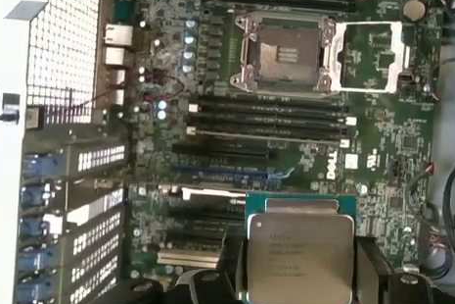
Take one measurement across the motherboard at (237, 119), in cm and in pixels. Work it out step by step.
True size ≈ 28.7 cm
Edges: (127, 115), (431, 127)
Size in pixels = sqrt((431 - 127)^2 + (127 - 115)^2) = 304 px
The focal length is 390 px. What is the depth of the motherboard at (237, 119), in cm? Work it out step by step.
Depth = focal length * true size / size in pixels = 390 * 28.7 / 304 = 36.8 cm
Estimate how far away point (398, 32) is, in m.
0.33
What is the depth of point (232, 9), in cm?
36.0
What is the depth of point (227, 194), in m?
0.30
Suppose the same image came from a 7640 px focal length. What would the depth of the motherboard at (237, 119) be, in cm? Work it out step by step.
Depth = focal length * true size / size in pixels = 7640 * 28.7 / 304 = 721.3 cm
